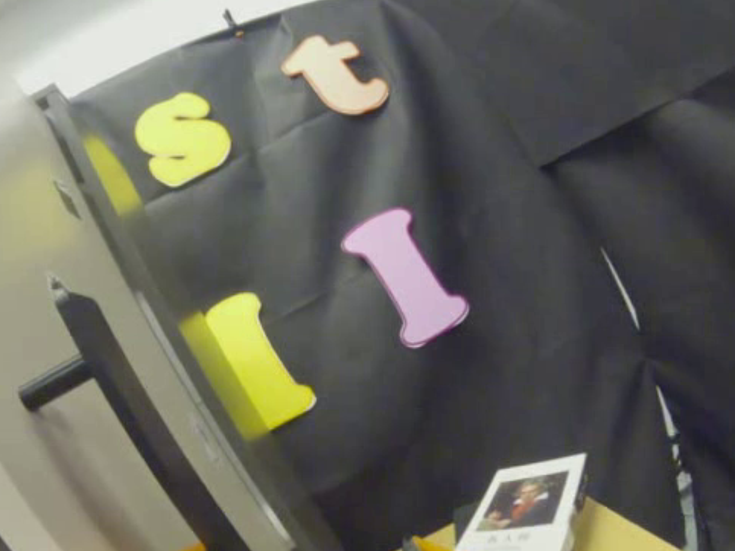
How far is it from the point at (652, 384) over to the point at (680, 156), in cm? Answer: Around 61.2 cm.
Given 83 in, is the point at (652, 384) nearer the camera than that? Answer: yep
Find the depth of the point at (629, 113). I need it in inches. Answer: Depth: 35.6 in.
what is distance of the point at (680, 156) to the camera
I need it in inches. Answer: 34.4 in or so.
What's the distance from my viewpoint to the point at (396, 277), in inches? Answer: I'd say 41.1 in.
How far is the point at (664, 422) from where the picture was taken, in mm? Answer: It's 1009 mm away.
